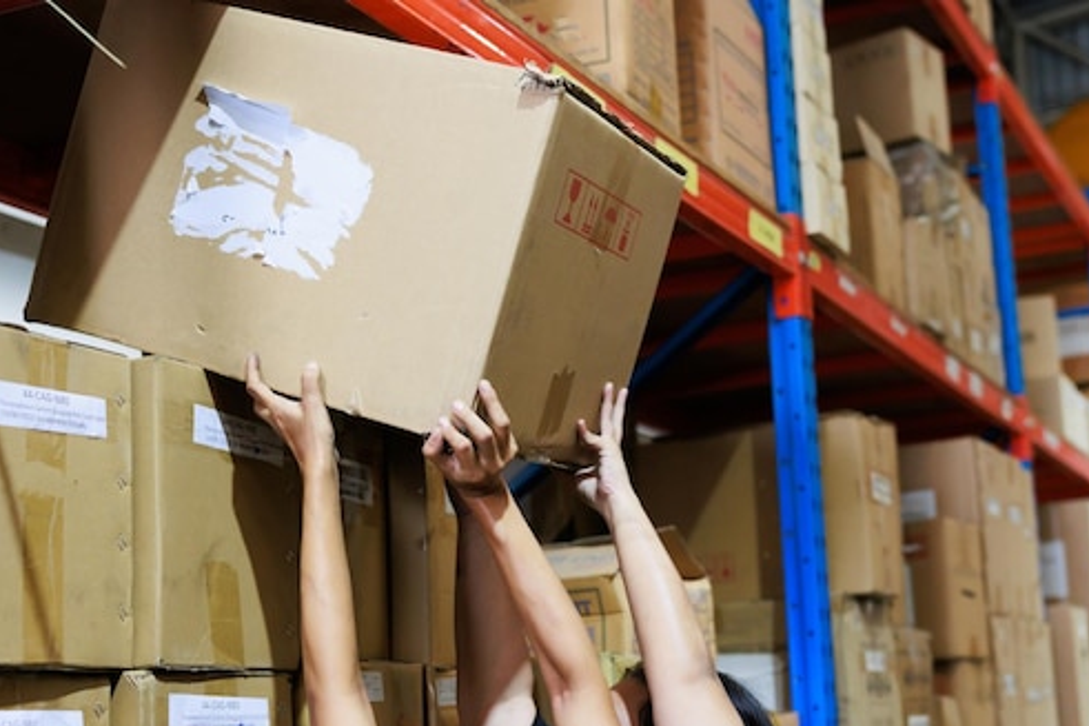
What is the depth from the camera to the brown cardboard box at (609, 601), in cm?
296.5
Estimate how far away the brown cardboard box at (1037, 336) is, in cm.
610.5
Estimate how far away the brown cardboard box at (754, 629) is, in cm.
369.9
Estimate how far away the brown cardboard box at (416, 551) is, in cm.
230.1
